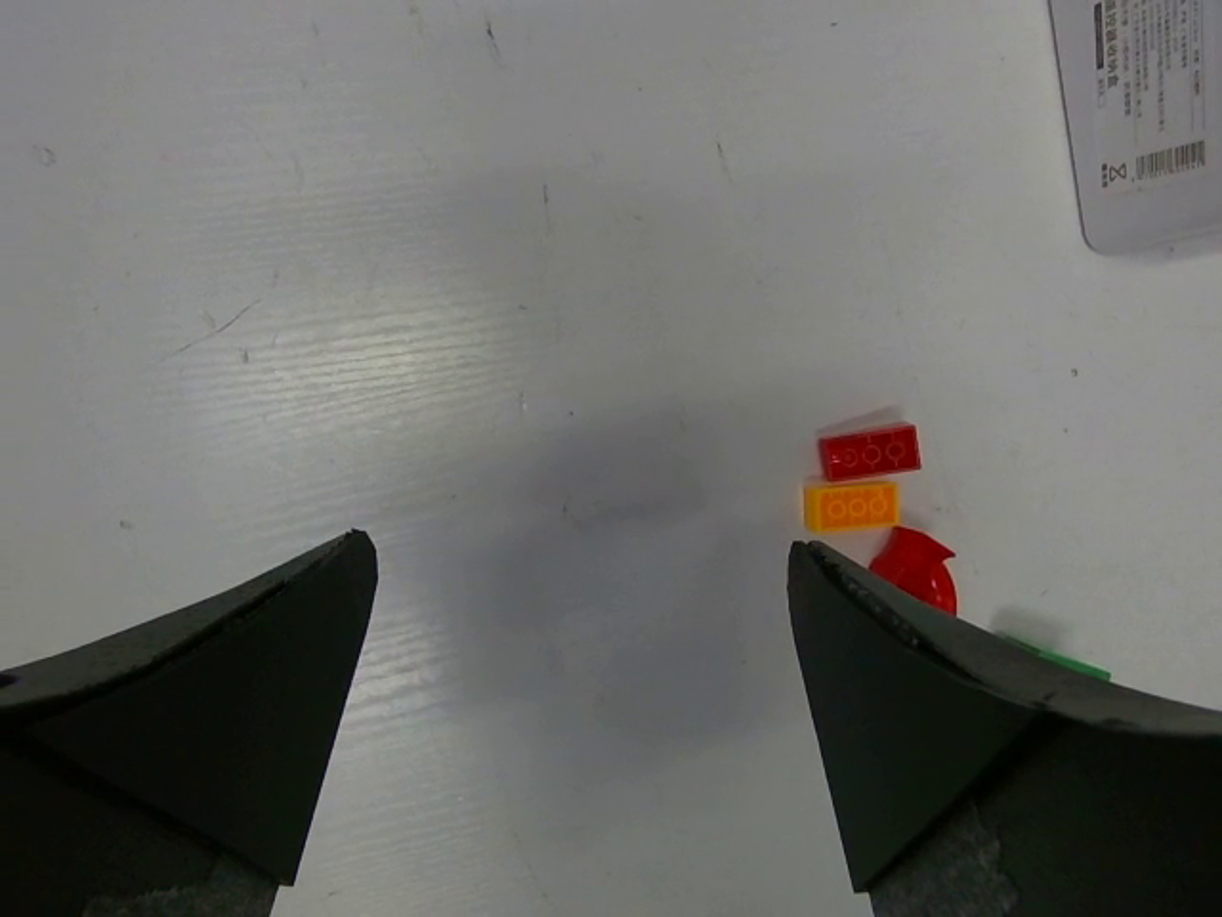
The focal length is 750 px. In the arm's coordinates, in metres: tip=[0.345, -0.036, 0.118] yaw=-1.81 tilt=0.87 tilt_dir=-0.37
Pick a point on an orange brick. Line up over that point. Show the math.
Orange brick: at (850, 507)
Spot straight below the gripper: (543, 507)
Error right in the image: about 0.110 m
Error up in the image: about 0.001 m
Image right, in the arm's axes = (cos(yaw), sin(yaw)) = (cos(-1.81), sin(-1.81)) = (-0.237, -0.972)
Image up, in the arm's axes = (-sin(yaw), cos(yaw)) = (0.972, -0.237)
Move = error right * image right + error up * image up = 0.110 * (-0.237, -0.972) + 0.001 * (0.972, -0.237) = (-0.025, -0.107) m
Goal = tip + move = (0.345, -0.036) + (-0.025, -0.107) = (0.320, -0.143) m
Length of the move = sqrt((-0.025)^2 + (-0.107)^2) = 0.110 m
Already lined up (within 0.02 m)? 0.110 >= 0.02, so no
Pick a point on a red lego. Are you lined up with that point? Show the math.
Red lego: at (888, 449)
Spot straight below the gripper: (543, 507)
Error right in the image: about 0.121 m
Error up in the image: about 0.022 m
Image right, in the arm's axes = (cos(yaw), sin(yaw)) = (cos(-1.81), sin(-1.81)) = (-0.237, -0.972)
Image up, in the arm's axes = (-sin(yaw), cos(yaw)) = (0.972, -0.237)
Move = error right * image right + error up * image up = 0.121 * (-0.237, -0.972) + 0.022 * (0.972, -0.237) = (-0.007, -0.123) m
Goal = tip + move = (0.345, -0.036) + (-0.007, -0.123) = (0.338, -0.159) m
Length of the move = sqrt((-0.007)^2 + (-0.123)^2) = 0.123 m
Lined up (within 0.02 m)? 0.123 >= 0.02, so no
